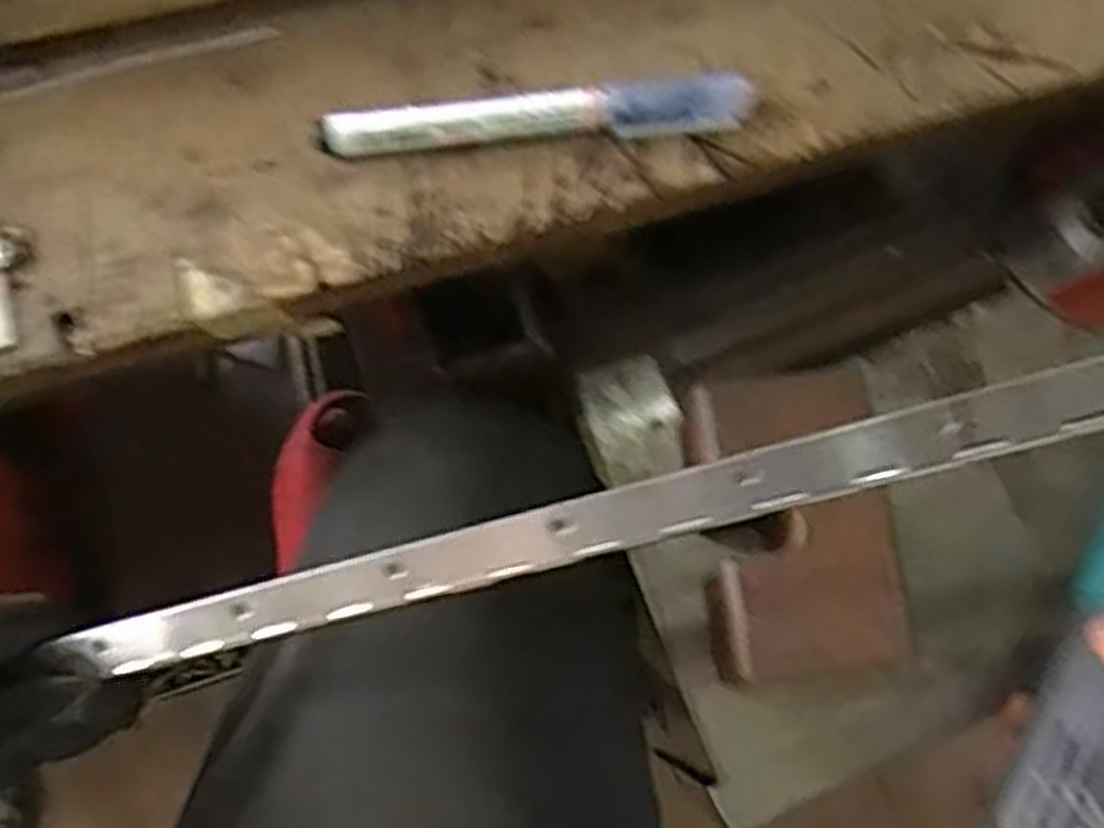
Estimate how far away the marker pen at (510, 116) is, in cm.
32.5
